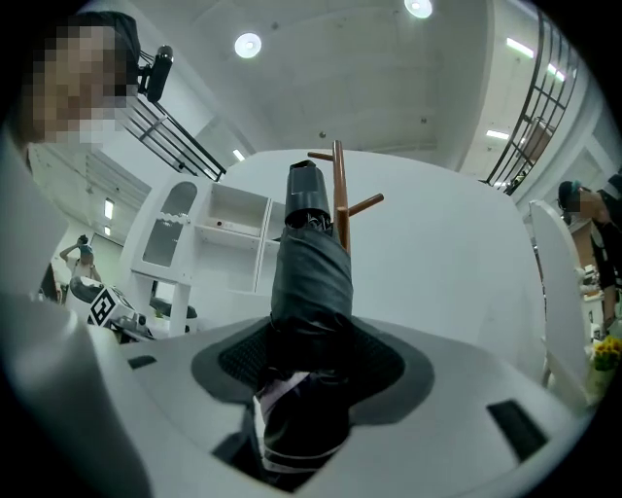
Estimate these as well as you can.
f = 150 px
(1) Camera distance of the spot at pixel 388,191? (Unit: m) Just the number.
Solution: 1.152
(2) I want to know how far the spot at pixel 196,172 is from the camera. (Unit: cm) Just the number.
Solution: 223.1
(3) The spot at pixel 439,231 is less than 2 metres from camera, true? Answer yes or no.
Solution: Yes.
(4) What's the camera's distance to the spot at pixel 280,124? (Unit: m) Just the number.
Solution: 3.460
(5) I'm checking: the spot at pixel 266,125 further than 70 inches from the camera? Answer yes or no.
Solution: Yes.
